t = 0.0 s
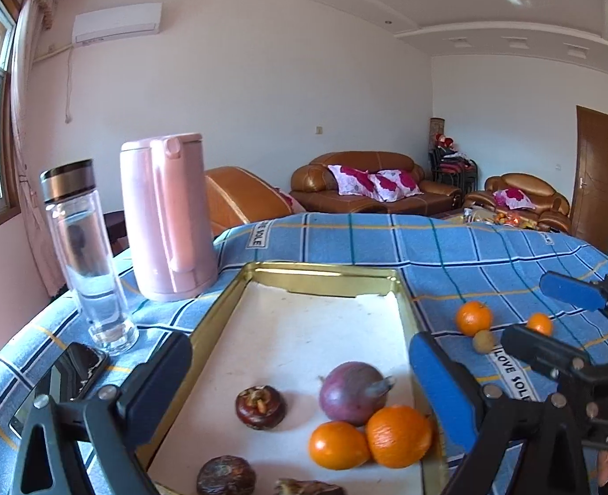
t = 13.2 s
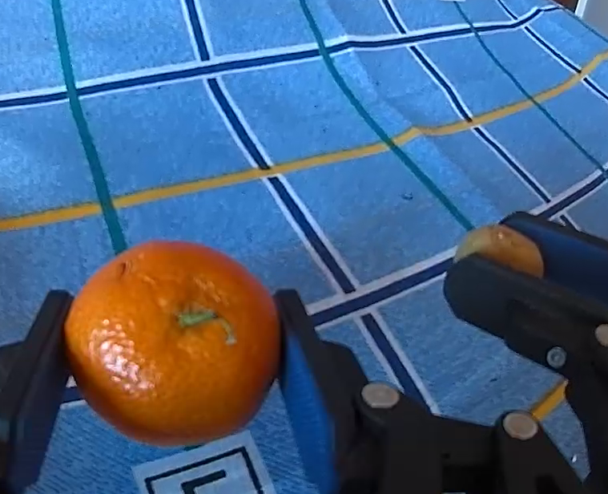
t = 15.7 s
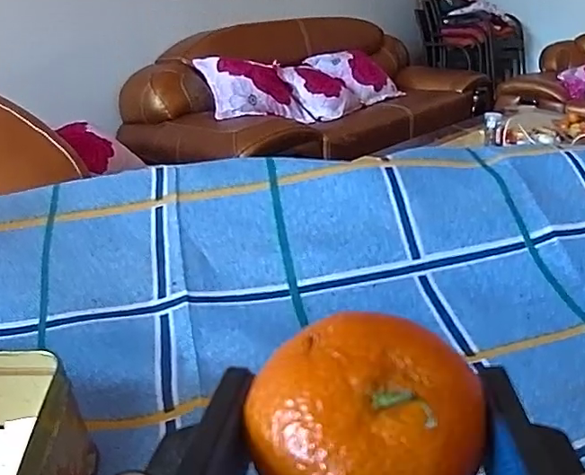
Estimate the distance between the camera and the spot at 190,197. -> 0.354 meters
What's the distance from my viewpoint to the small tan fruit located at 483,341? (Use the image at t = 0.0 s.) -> 0.228 meters
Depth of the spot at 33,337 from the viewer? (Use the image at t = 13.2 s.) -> 0.085 meters
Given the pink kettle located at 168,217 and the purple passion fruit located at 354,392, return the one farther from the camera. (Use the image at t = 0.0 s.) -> the pink kettle
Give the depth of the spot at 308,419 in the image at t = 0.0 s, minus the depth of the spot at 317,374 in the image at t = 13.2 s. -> 0.088 meters
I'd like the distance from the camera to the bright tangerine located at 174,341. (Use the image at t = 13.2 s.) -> 0.087 meters
